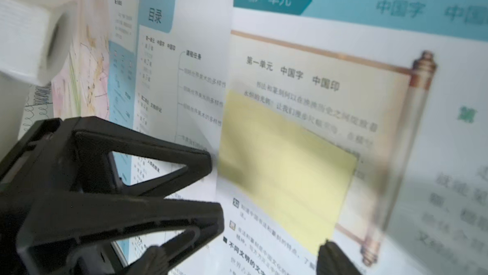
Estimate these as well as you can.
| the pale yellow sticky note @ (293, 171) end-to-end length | 7.6 cm |
